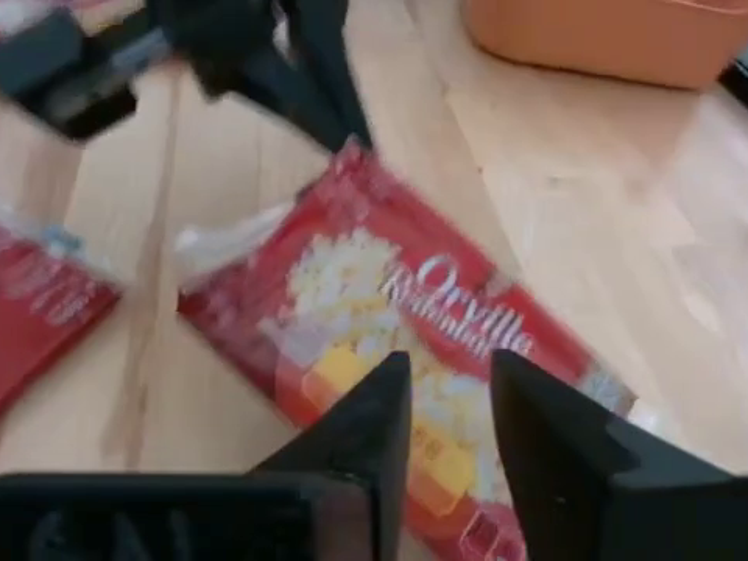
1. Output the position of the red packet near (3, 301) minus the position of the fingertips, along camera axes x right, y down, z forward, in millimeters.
(-168, -11, 88)
